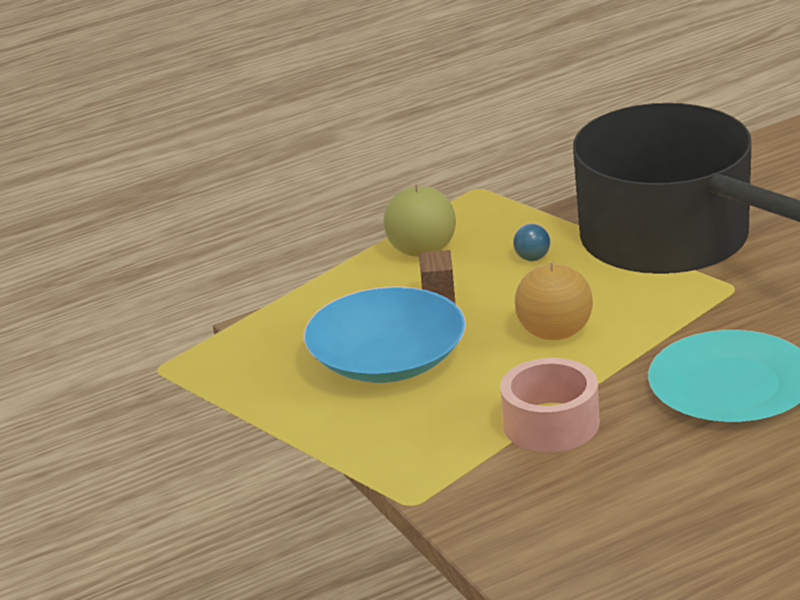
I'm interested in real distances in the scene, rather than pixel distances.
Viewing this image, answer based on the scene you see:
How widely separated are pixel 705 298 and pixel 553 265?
184 mm

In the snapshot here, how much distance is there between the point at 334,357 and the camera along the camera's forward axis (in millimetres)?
2273

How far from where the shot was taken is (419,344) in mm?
2292

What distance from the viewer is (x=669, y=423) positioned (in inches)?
84.06

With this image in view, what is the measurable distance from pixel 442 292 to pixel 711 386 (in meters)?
0.33

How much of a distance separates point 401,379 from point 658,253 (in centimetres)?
35.1

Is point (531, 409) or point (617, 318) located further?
point (617, 318)

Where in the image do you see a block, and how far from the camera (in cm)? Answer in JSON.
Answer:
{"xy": [437, 273], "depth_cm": 233.1}

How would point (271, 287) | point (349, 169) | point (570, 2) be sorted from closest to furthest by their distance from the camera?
point (271, 287) → point (349, 169) → point (570, 2)

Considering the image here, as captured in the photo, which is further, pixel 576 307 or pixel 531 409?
pixel 576 307

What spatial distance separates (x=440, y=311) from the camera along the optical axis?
7.552ft

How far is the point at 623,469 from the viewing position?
2.08 meters

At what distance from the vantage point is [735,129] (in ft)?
8.00

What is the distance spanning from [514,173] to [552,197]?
0.12 metres

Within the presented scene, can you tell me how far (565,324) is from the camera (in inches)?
88.36

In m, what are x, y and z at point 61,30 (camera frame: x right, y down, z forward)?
(-0.741, -0.590, 4.677)

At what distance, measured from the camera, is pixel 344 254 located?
372.6 cm

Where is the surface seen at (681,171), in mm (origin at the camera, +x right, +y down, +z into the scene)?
(333, -152, 2524)
